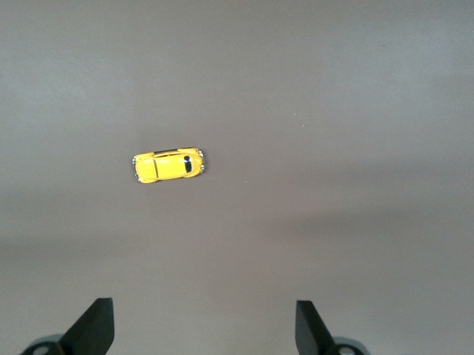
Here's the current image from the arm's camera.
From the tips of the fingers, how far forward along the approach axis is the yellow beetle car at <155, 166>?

about 326 mm

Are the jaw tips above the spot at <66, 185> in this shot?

no

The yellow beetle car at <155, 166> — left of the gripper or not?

yes

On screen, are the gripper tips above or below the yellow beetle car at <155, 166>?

below

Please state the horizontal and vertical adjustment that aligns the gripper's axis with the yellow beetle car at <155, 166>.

97 mm left and 65 mm up

